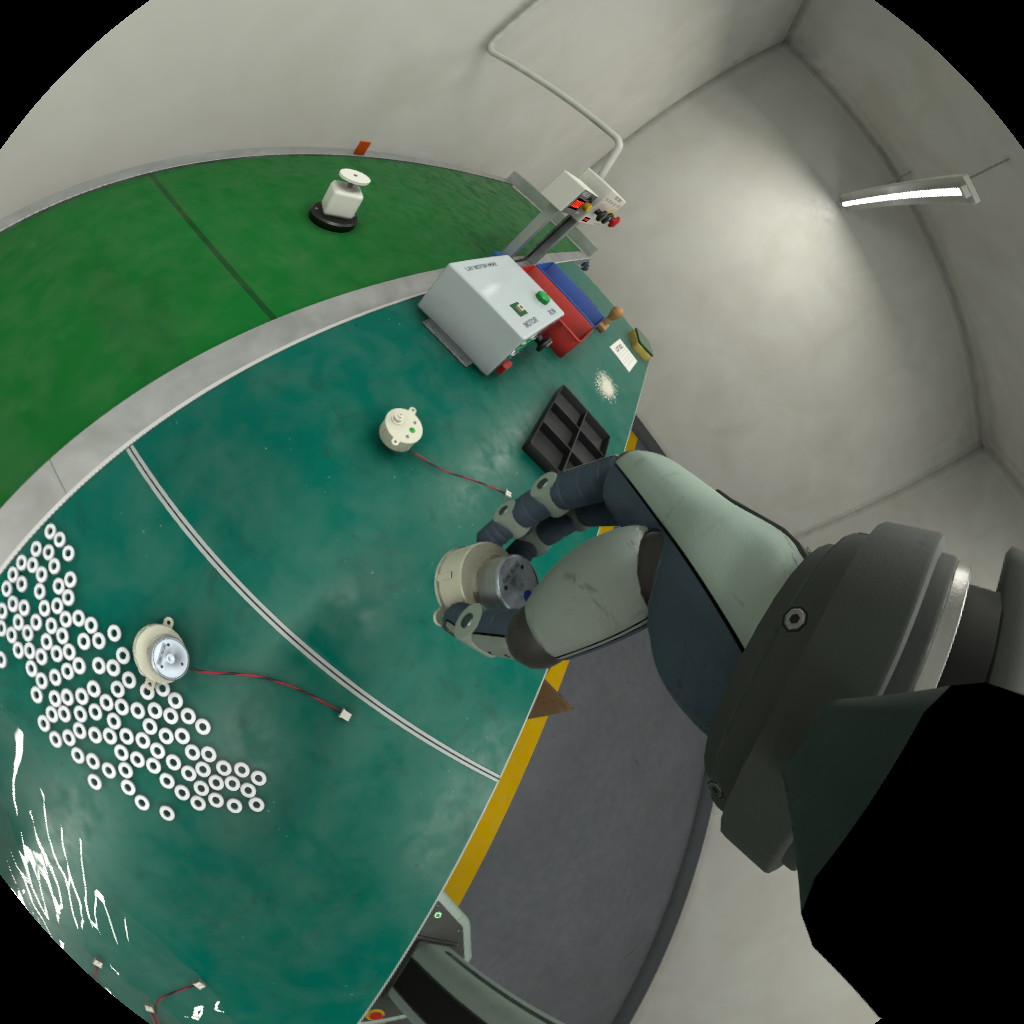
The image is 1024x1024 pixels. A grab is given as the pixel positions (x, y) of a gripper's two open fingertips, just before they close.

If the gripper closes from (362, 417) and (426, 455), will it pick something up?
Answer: Yes

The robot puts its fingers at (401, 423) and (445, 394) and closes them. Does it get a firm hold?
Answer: No

